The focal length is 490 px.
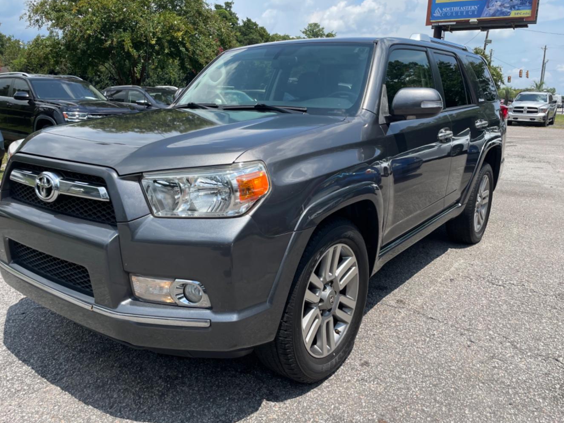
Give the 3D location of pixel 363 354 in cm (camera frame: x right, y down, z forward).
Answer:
(48, 84, 293)

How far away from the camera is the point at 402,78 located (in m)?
3.46

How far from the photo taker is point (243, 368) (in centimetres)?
276

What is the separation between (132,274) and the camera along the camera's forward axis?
2097 mm

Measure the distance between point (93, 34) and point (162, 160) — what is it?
1558 centimetres

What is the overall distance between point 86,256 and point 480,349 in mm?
2324

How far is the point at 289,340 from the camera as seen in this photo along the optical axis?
2.32 meters

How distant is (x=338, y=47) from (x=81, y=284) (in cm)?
230

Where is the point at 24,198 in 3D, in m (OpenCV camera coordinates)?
(-1.35, -0.07, 2.57)

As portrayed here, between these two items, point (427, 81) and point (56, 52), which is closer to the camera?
point (427, 81)

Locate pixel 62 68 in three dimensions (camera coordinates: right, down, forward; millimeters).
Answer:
(-11181, -7299, 24838)

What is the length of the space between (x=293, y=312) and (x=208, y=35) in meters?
17.1

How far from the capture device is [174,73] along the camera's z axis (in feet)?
65.1

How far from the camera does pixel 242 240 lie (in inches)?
78.9

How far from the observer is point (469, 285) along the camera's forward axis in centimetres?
403

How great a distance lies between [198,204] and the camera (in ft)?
6.76

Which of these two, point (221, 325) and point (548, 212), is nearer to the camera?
point (221, 325)

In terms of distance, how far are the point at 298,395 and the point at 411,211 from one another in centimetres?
155

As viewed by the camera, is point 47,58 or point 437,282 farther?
point 47,58

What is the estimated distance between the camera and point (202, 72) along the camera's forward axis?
13.6ft

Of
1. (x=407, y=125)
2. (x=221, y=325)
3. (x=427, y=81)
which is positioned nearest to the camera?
(x=221, y=325)

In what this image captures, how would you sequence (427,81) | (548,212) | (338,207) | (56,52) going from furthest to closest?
(56,52) > (548,212) > (427,81) > (338,207)

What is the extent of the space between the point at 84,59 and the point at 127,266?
56.2 ft
